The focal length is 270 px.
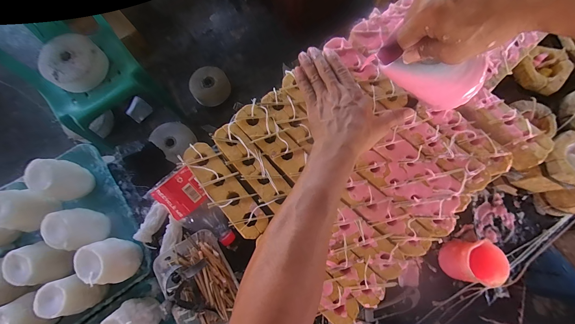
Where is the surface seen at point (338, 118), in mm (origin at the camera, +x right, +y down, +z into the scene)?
(67, -57, 363)

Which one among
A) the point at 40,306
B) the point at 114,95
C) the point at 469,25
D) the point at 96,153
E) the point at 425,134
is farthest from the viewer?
the point at 114,95

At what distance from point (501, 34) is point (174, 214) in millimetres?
524

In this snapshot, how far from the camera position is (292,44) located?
159.0 centimetres

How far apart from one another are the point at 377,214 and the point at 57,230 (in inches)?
22.14

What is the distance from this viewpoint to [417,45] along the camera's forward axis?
309 mm

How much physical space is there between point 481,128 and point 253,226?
0.389 m

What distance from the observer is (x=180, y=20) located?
1.516 m

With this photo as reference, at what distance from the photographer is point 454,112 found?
1.400 feet

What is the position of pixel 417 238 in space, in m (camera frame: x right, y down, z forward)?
(0.184, 0.108, 0.385)

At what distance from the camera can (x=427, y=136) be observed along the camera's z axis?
1.379 feet

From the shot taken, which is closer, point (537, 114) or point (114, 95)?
point (537, 114)

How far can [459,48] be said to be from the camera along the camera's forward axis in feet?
0.879

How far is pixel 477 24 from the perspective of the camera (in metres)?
0.248

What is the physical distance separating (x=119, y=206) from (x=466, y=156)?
0.688 metres

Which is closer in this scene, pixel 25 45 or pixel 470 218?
pixel 470 218

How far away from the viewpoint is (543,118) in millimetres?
492

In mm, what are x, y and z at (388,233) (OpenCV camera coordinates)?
(144, 102, 387)

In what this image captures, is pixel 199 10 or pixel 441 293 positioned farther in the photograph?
pixel 199 10

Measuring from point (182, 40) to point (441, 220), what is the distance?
5.344 feet

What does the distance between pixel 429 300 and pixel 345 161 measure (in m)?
0.419

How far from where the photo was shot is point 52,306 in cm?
48.3

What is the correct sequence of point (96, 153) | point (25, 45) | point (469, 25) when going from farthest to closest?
point (25, 45) > point (96, 153) > point (469, 25)
